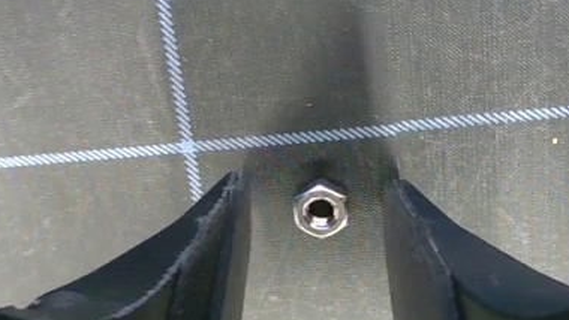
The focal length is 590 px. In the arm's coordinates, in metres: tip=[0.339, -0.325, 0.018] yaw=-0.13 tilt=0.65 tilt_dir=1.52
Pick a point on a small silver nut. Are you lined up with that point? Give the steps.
Small silver nut: at (319, 202)
Where the gripper would land if lowered straight down: (316, 192)
Offset right in the image ≈ 0.001 m
Offset up in the image ≈ -0.003 m
Image right, in the arm's axes = (cos(yaw), sin(yaw)) = (cos(-0.13), sin(-0.13)) = (0.992, -0.130)
Image up, in the arm's axes = (-sin(yaw), cos(yaw)) = (0.130, 0.992)
Move = offset right × image right + offset up × image up = 0.001 × (0.992, -0.130) + (-0.003) × (0.130, 0.992) = (0.001, -0.003) m
New position = tip + move = (0.339, -0.325) + (0.001, -0.003) = (0.340, -0.328) m
Length of the move = √(0.001² + (-0.003)²) = 0.003 m
Lined up (within 0.02 m)? 0.003 < 0.02, so yes
